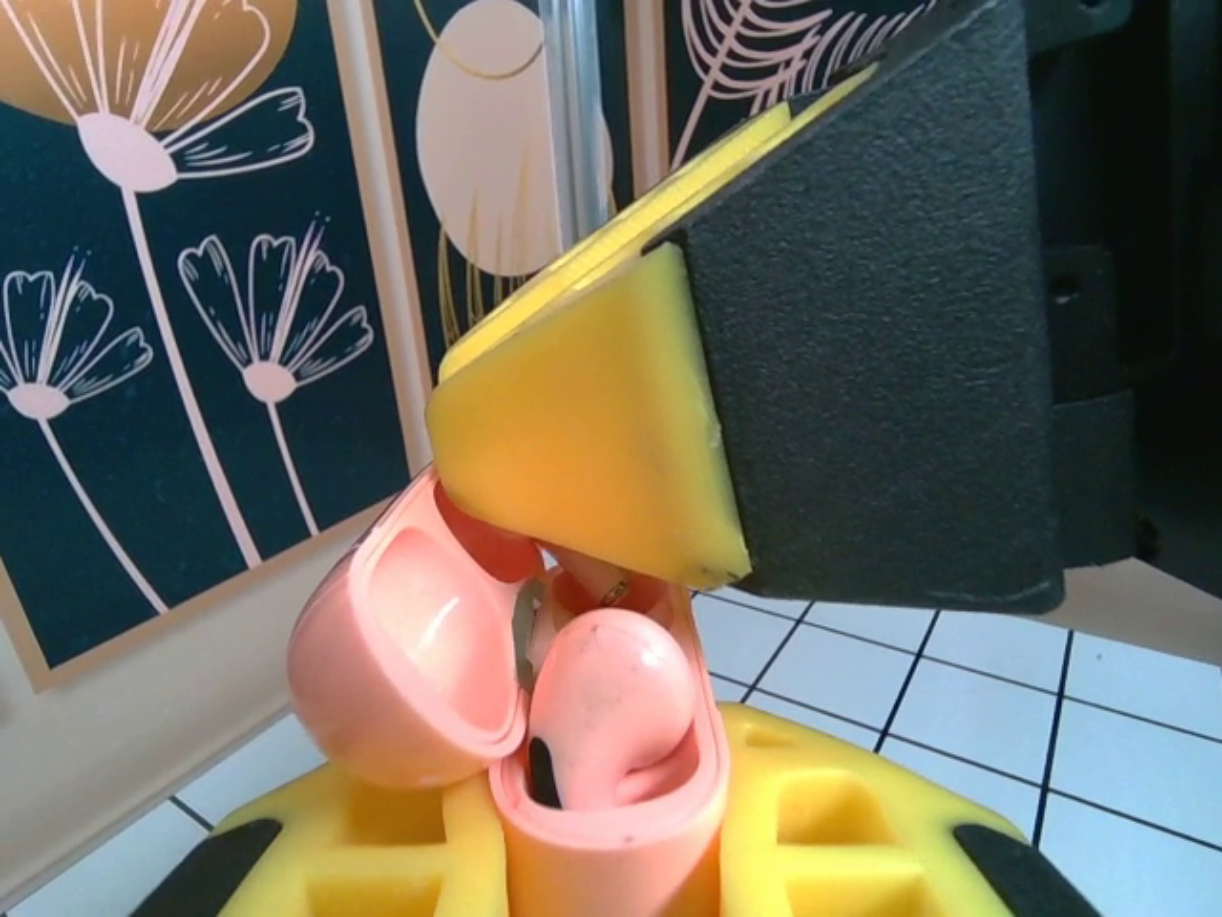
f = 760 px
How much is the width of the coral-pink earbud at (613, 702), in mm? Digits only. 17
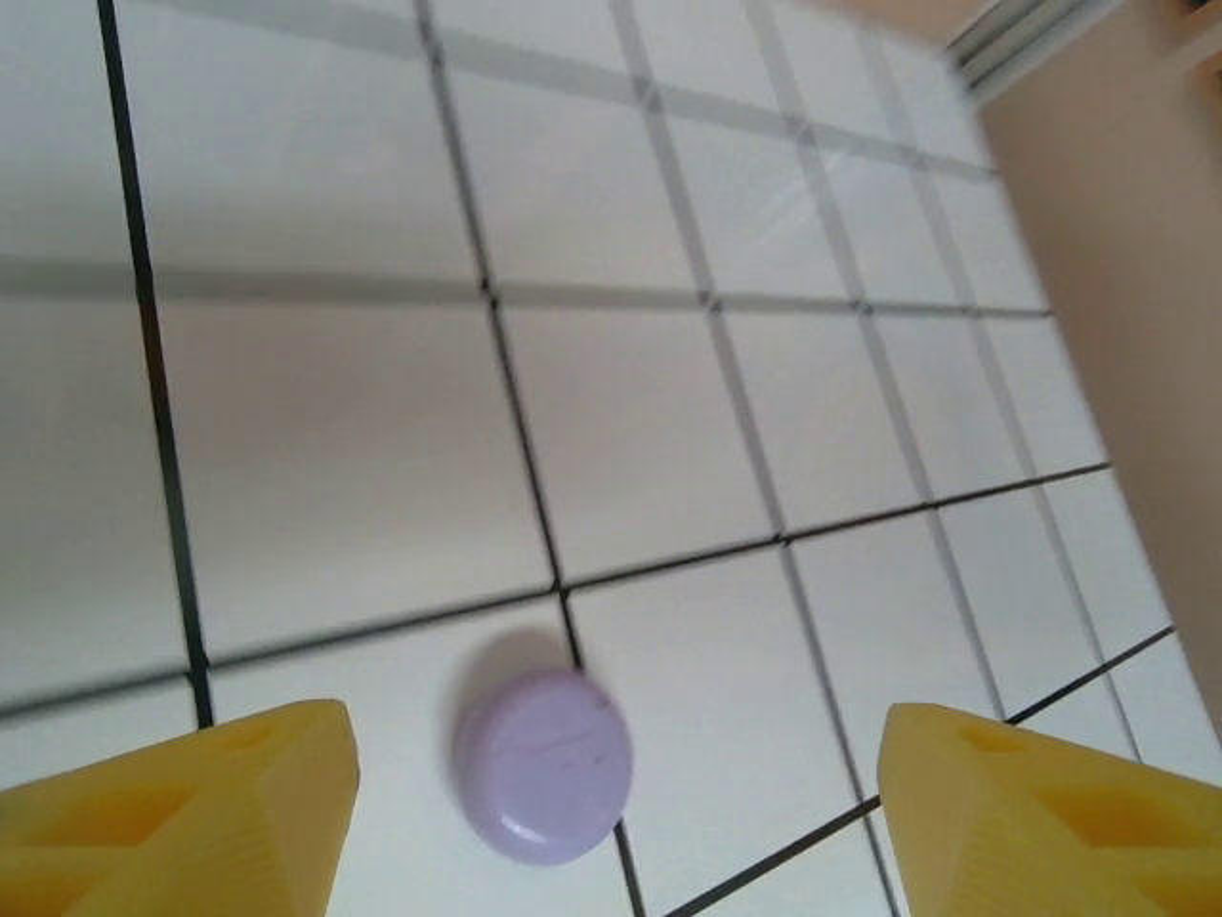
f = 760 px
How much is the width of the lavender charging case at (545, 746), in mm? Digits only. 46
